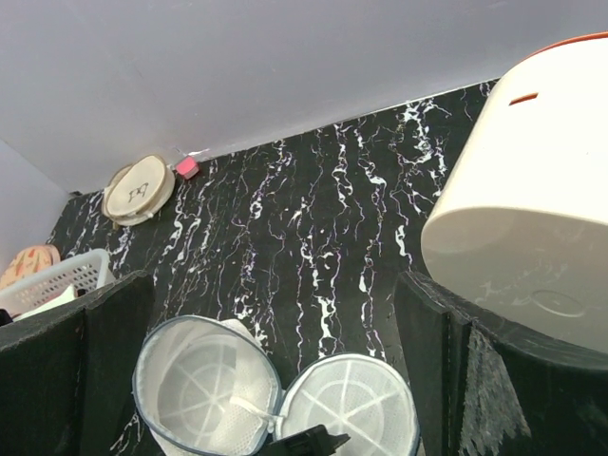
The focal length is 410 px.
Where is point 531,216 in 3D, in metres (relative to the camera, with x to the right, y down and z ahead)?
(0.142, -0.007, 0.259)

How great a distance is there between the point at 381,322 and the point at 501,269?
211 millimetres

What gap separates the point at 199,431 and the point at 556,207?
40.5 centimetres

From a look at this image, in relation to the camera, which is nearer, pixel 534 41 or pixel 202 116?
pixel 534 41

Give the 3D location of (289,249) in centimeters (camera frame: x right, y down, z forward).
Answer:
(-2.3, 3.3, 64.2)

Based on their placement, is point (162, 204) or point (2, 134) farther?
point (2, 134)

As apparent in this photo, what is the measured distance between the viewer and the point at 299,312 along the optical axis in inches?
22.27

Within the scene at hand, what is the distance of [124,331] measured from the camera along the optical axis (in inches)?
4.71

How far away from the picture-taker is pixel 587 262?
264 millimetres

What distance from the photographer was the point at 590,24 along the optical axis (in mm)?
644

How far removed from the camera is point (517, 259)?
0.998ft

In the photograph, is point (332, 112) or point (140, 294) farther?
point (332, 112)

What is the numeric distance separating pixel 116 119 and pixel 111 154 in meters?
0.111

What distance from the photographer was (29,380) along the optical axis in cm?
7.5

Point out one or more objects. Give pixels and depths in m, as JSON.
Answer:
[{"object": "big cream drum", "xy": [576, 218], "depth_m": 0.239}]

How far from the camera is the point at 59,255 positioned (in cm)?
83.9

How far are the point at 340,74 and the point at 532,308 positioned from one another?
1.757 feet

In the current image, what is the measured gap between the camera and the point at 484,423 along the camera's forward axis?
3.29 inches
